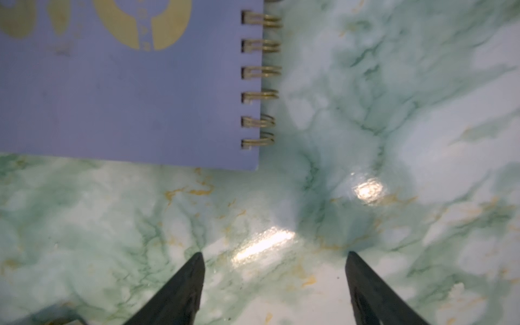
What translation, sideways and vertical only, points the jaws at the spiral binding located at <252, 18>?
I'd say 8 millimetres to the left and 102 millimetres up.
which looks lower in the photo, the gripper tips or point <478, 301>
Point <478, 301> is lower in the photo.
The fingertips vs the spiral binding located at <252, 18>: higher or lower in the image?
The fingertips are lower in the image.
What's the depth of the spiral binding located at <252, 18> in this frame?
It's roughly 72 millimetres from the lens.
